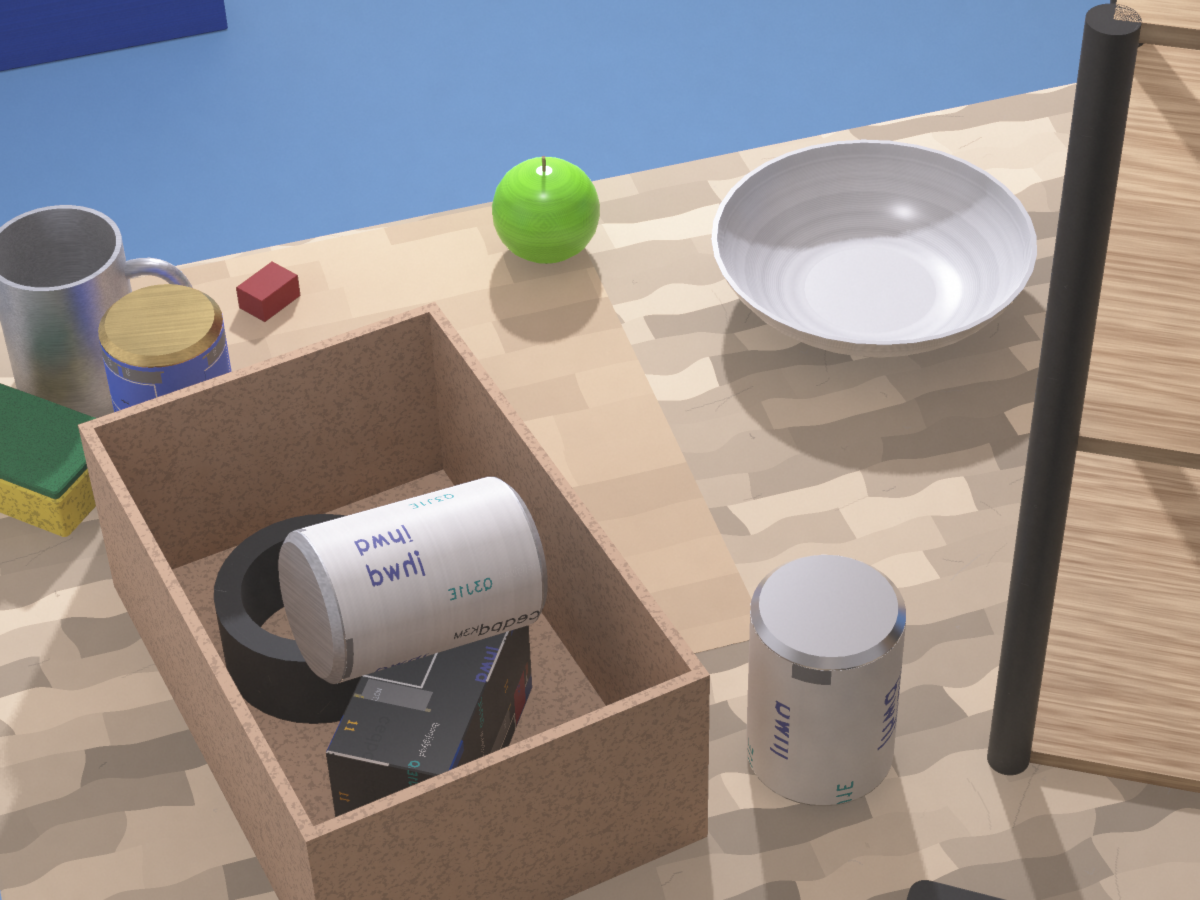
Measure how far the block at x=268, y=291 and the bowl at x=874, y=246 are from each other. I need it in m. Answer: 0.37
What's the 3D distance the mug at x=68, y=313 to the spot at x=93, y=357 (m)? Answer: 0.04
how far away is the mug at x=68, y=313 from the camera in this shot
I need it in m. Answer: 1.41
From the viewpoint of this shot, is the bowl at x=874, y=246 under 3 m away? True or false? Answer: True
